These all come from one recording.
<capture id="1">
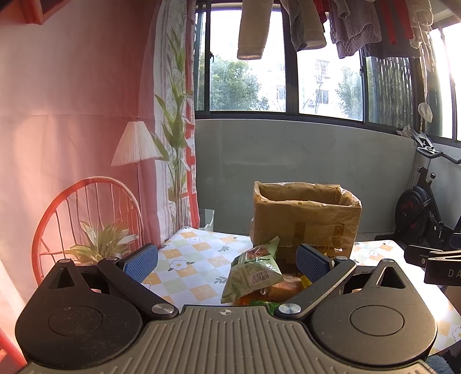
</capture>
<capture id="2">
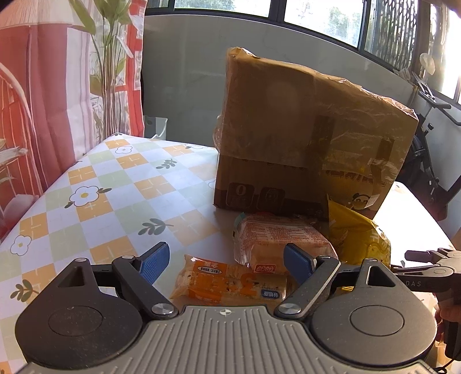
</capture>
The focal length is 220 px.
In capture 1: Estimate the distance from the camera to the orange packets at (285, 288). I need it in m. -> 0.421 meters.
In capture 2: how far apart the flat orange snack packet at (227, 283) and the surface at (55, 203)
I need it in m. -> 0.300 meters.
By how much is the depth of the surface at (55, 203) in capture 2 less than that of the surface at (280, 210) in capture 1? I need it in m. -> 0.249 meters.
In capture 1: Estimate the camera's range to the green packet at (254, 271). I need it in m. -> 0.423 meters.
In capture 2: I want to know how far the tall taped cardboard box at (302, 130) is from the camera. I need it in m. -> 0.238 meters.
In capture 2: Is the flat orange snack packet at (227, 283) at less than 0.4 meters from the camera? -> Yes.
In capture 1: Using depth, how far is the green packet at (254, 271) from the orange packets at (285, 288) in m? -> 0.083 meters.
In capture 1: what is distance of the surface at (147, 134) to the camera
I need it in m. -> 0.630 meters.
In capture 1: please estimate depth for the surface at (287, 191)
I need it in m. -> 0.692 meters.
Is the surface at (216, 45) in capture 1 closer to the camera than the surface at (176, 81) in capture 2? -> No.
